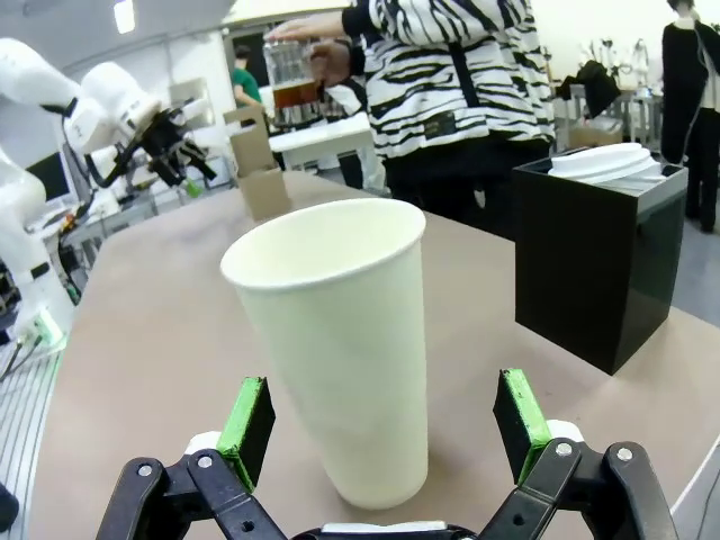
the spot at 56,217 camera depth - 91.3 inches
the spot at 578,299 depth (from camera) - 10.9 inches
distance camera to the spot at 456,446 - 9.9 inches
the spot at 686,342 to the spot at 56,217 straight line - 126.5 inches
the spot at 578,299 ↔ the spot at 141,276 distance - 26.5 inches
